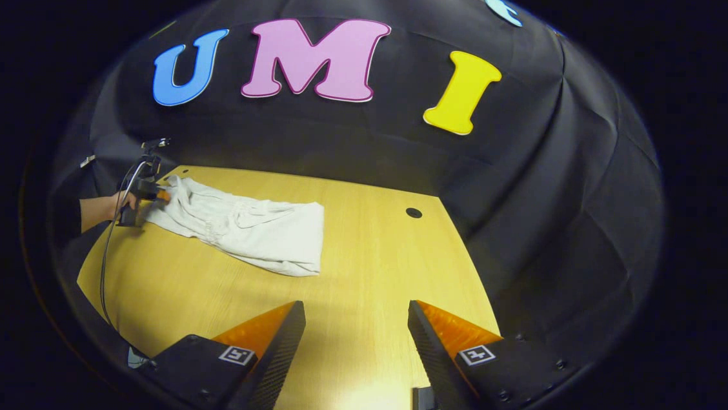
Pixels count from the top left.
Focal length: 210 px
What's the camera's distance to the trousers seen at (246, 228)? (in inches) 16.9 in
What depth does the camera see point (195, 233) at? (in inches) 15.3 in
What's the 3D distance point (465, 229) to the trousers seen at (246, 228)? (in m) 0.747 m
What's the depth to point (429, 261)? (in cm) 47.8 cm
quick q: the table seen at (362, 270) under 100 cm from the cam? Yep
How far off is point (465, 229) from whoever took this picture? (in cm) 74.1 cm
